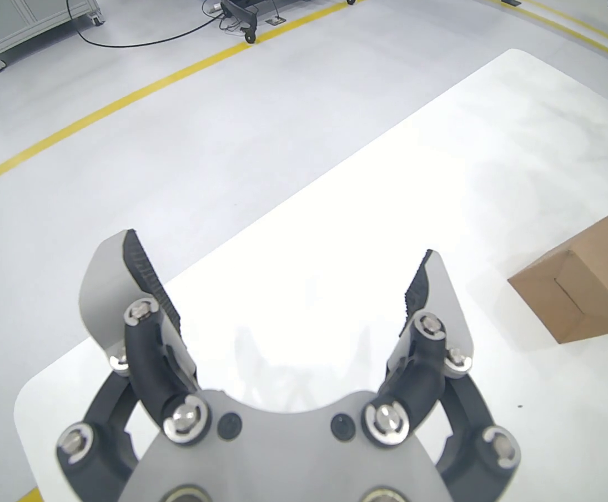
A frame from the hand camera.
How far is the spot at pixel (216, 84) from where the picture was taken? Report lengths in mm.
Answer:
1473 mm
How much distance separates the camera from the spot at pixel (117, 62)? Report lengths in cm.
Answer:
159.9 cm
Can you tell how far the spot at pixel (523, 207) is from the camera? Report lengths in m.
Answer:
0.351 m
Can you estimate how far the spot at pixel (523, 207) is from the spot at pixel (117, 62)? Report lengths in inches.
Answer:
91.7 in
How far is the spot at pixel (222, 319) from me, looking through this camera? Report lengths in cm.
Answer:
26.8 cm
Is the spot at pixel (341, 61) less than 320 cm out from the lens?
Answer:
Yep
